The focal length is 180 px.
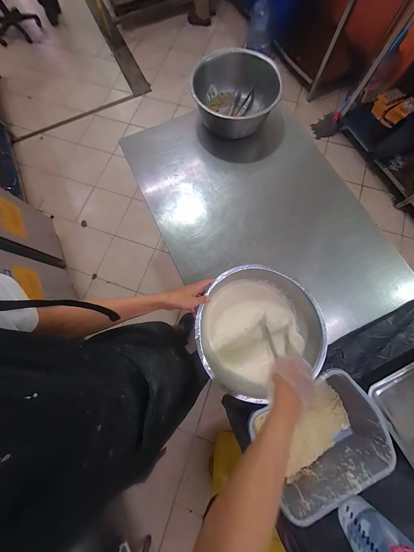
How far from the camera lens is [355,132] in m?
1.683

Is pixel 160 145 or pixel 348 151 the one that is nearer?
pixel 160 145

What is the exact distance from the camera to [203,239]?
724 millimetres

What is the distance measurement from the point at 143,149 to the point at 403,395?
4.955 feet

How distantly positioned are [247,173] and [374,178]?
168.5cm

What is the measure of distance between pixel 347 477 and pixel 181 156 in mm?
1316

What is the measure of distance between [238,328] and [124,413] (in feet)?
1.332

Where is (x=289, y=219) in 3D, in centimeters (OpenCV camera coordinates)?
(35.2, -24.0, 76.9)

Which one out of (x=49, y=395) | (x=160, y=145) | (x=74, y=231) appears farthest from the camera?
(x=74, y=231)

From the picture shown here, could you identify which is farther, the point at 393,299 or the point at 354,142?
the point at 354,142

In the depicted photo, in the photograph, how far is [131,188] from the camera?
172.7 cm

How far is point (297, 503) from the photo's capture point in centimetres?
46.7

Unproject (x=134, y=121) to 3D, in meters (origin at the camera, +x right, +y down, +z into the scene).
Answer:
(-0.865, -1.852, 2.150)

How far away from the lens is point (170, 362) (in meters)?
0.457

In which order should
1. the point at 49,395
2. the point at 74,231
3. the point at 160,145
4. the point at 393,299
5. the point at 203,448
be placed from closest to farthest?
1. the point at 49,395
2. the point at 393,299
3. the point at 160,145
4. the point at 203,448
5. the point at 74,231

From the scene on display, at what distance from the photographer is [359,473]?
47.0 cm

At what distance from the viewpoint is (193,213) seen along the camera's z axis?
0.754 meters

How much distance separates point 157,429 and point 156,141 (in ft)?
3.637

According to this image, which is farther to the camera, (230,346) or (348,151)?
(348,151)

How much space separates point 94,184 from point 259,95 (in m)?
1.703

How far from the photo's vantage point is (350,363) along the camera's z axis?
603 mm

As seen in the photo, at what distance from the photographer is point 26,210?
131.3 cm

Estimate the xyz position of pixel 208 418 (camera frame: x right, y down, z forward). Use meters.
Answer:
(0.009, 1.083, 1.364)
